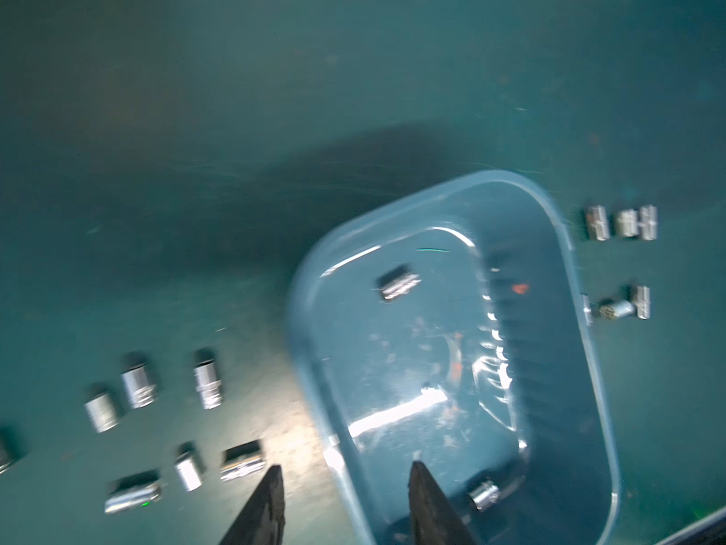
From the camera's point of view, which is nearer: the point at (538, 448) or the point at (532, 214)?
point at (532, 214)
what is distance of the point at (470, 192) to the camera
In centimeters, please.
16.8
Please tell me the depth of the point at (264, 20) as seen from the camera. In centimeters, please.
18.4
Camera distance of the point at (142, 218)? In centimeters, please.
17.1
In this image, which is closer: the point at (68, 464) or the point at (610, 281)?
point at (68, 464)
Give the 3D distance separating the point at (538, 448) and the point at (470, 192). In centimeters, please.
20.8
